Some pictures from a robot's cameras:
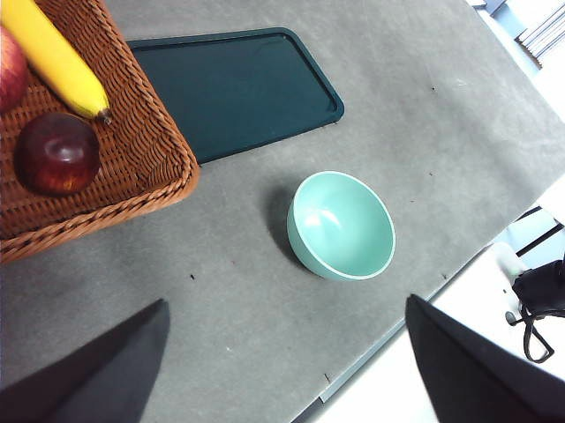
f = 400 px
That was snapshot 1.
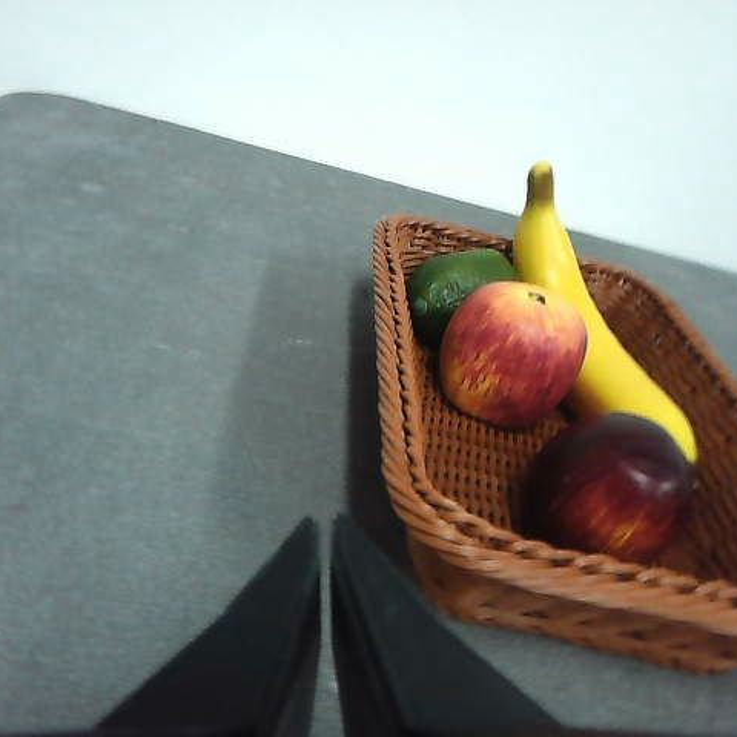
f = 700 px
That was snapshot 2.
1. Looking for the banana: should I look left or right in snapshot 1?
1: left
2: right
1
